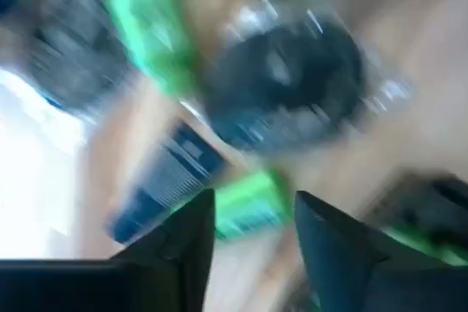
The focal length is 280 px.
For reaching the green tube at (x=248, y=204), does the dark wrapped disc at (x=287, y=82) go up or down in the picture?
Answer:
down
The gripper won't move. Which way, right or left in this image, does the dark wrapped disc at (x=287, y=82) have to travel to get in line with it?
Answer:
left
